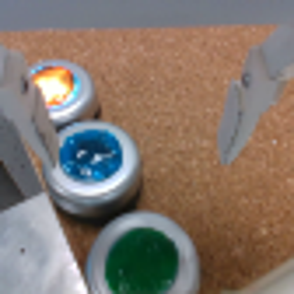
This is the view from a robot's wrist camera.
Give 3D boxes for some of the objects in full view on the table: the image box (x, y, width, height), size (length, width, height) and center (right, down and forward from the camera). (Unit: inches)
1. blue silver round container: [42, 122, 98, 95]; [2.5, 2.5, 1.8]; [-1.4, 0.7, 10.4] in
2. blue silver round container: [28, 60, 74, 70]; [2.4, 1.6, 1.7]; [-2.5, -1.5, 12.1] in

